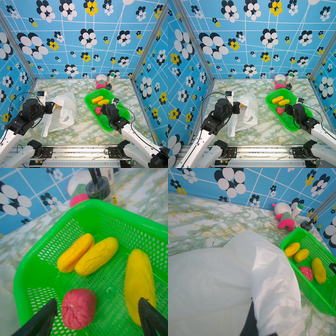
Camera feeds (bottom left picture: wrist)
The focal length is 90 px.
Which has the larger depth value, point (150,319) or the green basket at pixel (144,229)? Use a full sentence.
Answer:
Seen from the camera, of point (150,319) and the green basket at pixel (144,229) the further one is the green basket at pixel (144,229).
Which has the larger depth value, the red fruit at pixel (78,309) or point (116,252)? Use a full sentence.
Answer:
Seen from the camera, of the red fruit at pixel (78,309) and point (116,252) the further one is point (116,252).
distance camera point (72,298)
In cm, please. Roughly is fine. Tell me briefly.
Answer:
The depth of point (72,298) is 18 cm.
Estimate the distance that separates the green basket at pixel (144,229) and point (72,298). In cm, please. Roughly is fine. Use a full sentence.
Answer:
The green basket at pixel (144,229) and point (72,298) are 17 cm apart.
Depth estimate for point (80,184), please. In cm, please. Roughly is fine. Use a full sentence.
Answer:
Relative to the camera, point (80,184) sits at a depth of 33 cm.
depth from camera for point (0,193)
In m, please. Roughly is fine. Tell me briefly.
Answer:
Point (0,193) appears at a camera distance of 0.46 m.
